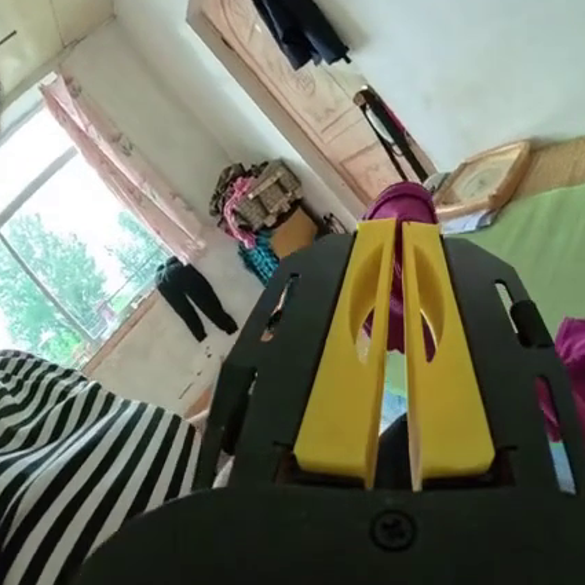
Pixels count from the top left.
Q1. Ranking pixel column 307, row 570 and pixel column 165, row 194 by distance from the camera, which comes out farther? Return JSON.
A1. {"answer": "pixel column 165, row 194"}

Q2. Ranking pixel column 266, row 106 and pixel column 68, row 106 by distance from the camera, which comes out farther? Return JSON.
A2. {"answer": "pixel column 68, row 106"}

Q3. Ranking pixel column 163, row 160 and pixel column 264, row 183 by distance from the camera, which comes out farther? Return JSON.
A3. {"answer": "pixel column 163, row 160"}

